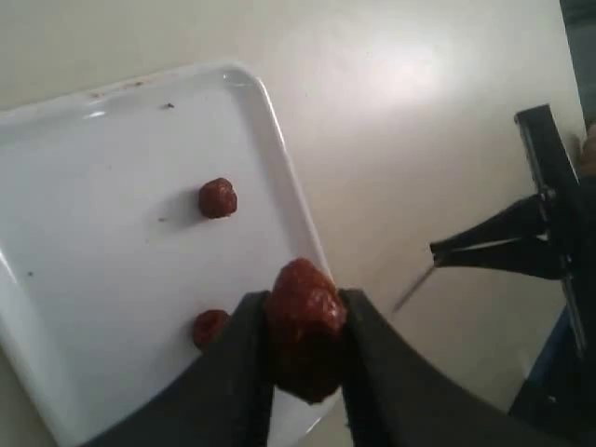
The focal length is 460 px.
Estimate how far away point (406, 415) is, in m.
0.066
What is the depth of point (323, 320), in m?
0.100
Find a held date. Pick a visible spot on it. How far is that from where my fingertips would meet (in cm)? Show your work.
Where the fingertips would meet: at (302, 324), depth ~ 12.0 cm
Held date: at (304, 331), depth ~ 10.0 cm
Ahead = object depth - fingertip depth = 10.0 - 12.0 = -2.0 cm
Right of the fingertips ~ 0.0 cm
Down from the fingertips ~ -0.4 cm
Straight-line distance = sqrt(ahead**2 + right**2 + down**2) = sqrt((-2.0)**2 + 0.0**2 + (-0.4)**2) = 2.0 cm
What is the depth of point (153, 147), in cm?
26.6
